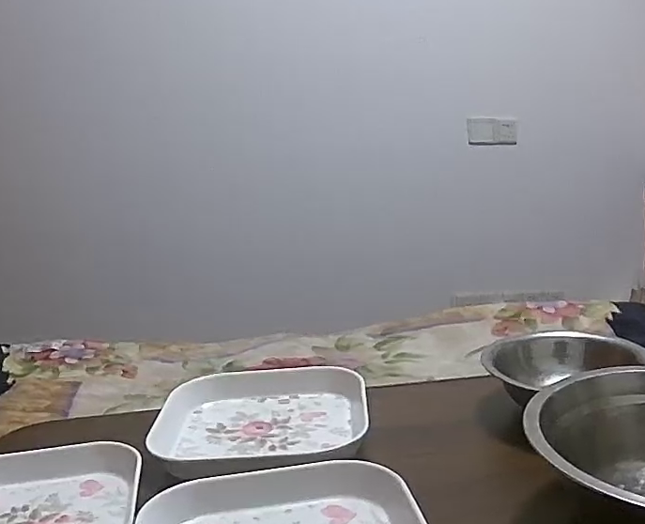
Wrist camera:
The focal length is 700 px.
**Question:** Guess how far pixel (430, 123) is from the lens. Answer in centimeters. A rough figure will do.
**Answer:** I'd say 226 cm.

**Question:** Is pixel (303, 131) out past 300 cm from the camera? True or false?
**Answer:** False.

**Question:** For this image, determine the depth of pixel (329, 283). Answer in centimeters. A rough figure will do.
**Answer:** Close to 233 cm.

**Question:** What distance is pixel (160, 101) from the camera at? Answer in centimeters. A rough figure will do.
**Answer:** I'd say 219 cm.

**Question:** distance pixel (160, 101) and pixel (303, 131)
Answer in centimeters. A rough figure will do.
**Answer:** 47 cm or so.

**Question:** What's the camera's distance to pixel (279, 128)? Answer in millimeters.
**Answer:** Close to 2236 mm.

